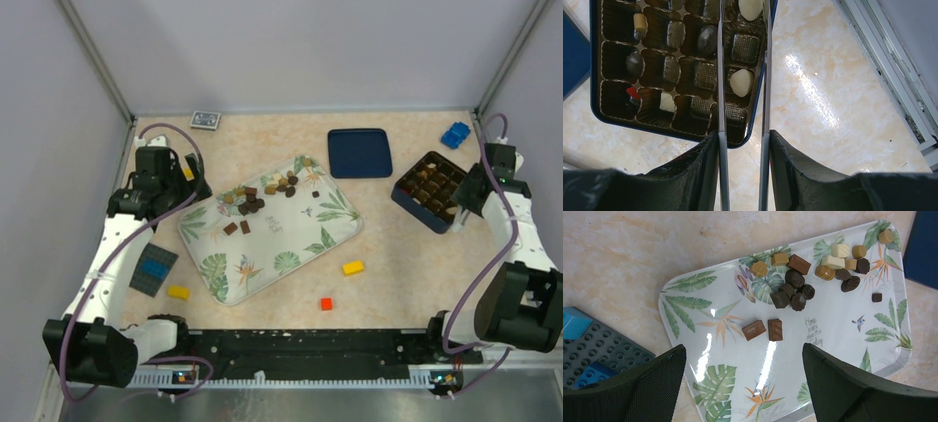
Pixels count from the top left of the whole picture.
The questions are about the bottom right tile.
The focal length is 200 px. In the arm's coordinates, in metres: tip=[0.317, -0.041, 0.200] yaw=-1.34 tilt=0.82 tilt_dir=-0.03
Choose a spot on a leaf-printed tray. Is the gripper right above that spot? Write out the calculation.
Leaf-printed tray: at (841, 346)
Where the gripper would land: (714, 325)
Gap right in the picture ≈ 0.243 m
Gap up in the picture ≈ -0.044 m
Picture right, in the arm's axes = (cos(yaw), sin(yaw)) = (cos(-1.34), sin(-1.34)) = (0.229, -0.973)
Picture up, in the arm's axes = (-sin(yaw), cos(yaw)) = (0.973, 0.229)
Move = gap right · picture right + gap up · picture up = 0.243 · (0.229, -0.973) + (-0.044) · (0.973, 0.229) = (0.013, -0.247) m
New position = tip + move = (0.317, -0.041) + (0.013, -0.247) = (0.330, -0.288) m
Distance to move = √(0.013² + (-0.247)²) = 0.247 m
Lined up (within 0.02 m)? 0.247 ≥ 0.02, so no
